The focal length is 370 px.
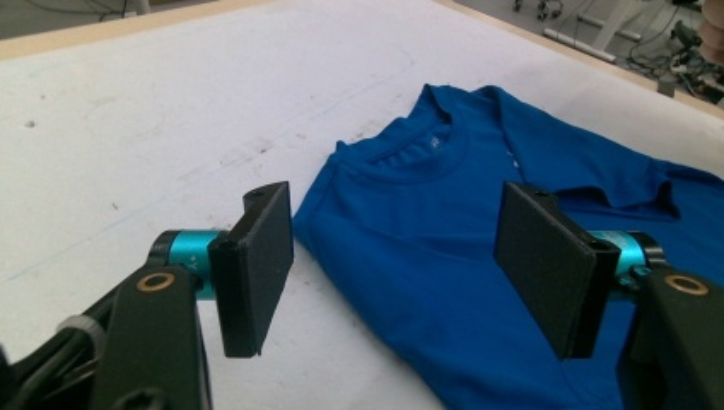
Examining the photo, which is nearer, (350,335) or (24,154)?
(350,335)

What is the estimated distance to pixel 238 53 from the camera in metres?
0.36

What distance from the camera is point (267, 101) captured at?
0.997ft

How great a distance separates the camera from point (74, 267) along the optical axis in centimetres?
17.4

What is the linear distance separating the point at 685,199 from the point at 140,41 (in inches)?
19.25

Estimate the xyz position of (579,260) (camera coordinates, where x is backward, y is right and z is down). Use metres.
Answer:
(-0.071, 0.042, 0.011)

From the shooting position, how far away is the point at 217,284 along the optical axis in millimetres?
71

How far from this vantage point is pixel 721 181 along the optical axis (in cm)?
30.3

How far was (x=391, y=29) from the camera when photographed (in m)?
0.48

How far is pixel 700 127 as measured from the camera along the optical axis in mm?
410

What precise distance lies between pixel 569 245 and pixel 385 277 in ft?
0.37

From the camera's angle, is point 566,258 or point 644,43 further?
point 644,43

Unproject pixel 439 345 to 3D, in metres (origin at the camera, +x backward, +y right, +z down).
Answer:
(-0.163, 0.035, 0.063)

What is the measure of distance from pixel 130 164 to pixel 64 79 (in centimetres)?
12.4

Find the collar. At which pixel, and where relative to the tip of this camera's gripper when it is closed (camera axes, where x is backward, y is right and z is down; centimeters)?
(410, 149), offset (-16.5, 2.7, -4.7)

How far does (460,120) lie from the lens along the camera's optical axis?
1.017 feet

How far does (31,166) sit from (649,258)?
0.29 metres

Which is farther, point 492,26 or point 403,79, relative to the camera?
point 492,26
